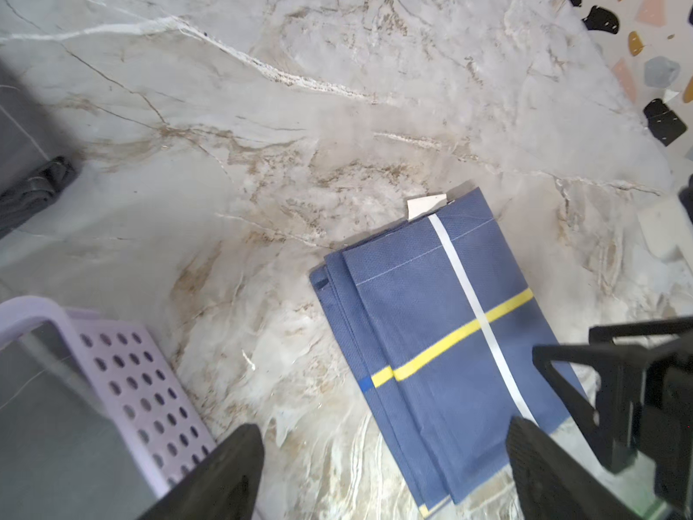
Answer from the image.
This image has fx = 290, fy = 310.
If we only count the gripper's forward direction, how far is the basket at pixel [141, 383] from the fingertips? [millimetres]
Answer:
Around 71 mm.
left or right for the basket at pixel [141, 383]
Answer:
Left.
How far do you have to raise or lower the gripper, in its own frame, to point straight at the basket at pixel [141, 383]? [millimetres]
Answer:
Down: 56 mm.
